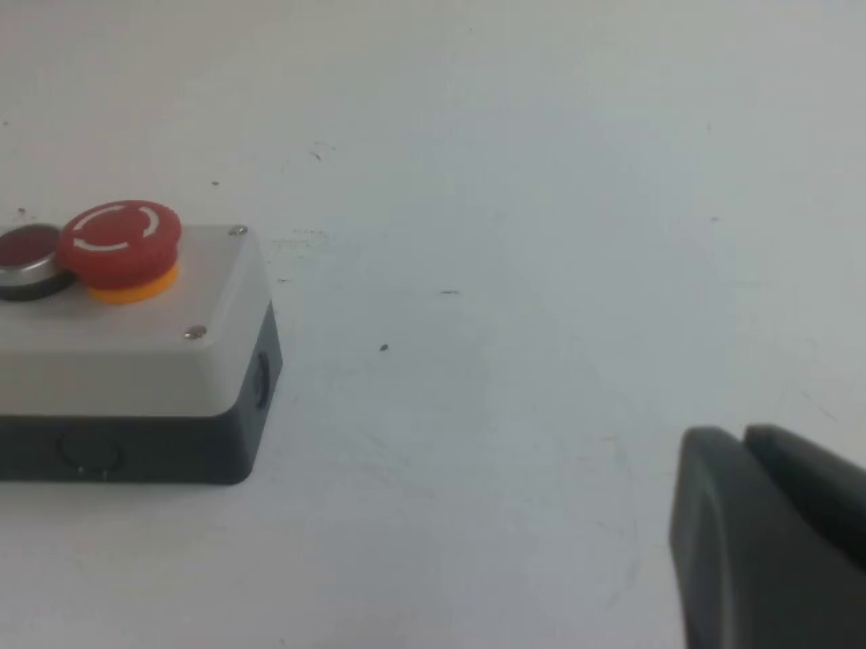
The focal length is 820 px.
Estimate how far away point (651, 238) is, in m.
0.398
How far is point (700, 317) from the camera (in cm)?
35.1
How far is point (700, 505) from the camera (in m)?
0.099
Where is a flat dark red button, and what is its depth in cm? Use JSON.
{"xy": [31, 258], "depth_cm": 26.5}
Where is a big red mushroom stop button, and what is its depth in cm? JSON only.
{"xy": [122, 241], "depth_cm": 25.6}
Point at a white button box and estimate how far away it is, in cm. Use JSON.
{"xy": [129, 338], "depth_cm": 25.4}
